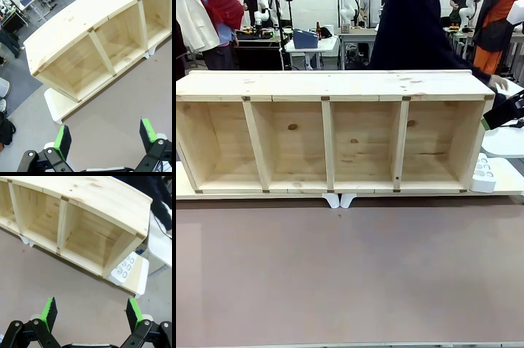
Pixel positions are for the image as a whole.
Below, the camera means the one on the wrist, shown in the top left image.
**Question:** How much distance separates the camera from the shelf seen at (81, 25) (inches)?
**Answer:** 13 inches

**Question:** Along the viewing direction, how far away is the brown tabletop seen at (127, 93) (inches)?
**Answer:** 22 inches

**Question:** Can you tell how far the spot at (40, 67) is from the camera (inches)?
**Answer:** 14 inches

